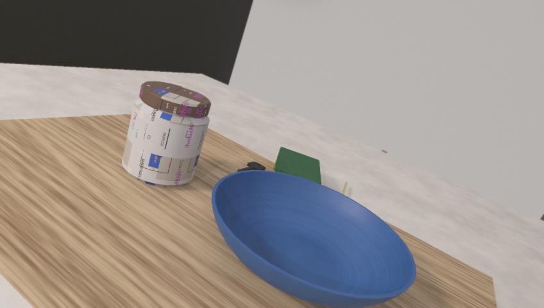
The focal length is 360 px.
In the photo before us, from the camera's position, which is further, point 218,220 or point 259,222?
point 259,222

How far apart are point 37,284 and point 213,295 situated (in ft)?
0.365

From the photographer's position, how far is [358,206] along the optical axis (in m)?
0.391

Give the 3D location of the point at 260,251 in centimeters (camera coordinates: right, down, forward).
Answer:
(-1.1, 8.8, 32.0)

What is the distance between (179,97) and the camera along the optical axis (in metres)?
0.357

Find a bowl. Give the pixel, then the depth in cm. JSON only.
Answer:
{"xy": [311, 240], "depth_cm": 36.9}

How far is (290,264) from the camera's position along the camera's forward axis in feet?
1.045

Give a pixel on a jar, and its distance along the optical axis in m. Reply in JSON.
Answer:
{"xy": [165, 134], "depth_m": 0.350}

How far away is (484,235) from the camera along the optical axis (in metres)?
0.577

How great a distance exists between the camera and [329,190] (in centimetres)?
40.5

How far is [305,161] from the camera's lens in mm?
519

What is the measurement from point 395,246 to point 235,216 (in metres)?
0.155

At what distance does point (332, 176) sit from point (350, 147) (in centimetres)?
25.9

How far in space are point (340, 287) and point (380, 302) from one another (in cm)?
6.0

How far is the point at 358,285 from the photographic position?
12.38 inches

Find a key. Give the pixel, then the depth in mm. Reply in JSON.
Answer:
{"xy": [253, 167], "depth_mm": 506}

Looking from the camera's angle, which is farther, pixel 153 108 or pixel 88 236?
pixel 153 108

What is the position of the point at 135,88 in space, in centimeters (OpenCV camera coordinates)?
(-26.6, -12.6, 69.4)

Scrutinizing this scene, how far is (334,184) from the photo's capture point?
566 millimetres

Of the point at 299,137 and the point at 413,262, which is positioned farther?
the point at 299,137
